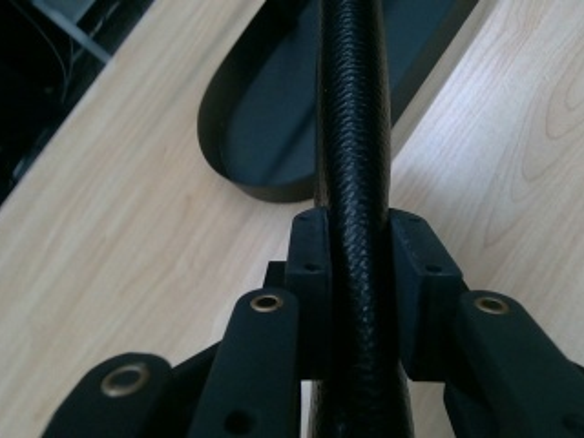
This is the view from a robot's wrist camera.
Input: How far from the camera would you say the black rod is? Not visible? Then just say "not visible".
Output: 119 millimeters
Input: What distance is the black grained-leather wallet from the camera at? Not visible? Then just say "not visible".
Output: not visible
